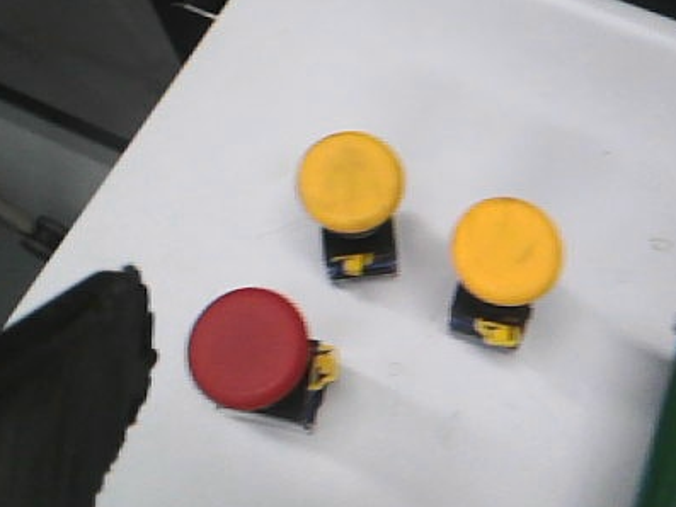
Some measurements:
Is the measured width of the yellow button at (504, 247) above 0.05 meters?
1) No
2) Yes
Answer:
1)
Is the yellow button at (504, 247) found to the left or right of the red button at (247, 341) in this wrist-cam image?
1) left
2) right
Answer:
2)
Does the red button at (247, 341) have a width larger than 0.08 meters?
1) Yes
2) No
Answer:
2)
Assuming the red button at (247, 341) stays put, should the yellow button at (504, 247) be carried down or up in the picture to reach it?
1) down
2) up
Answer:
1)
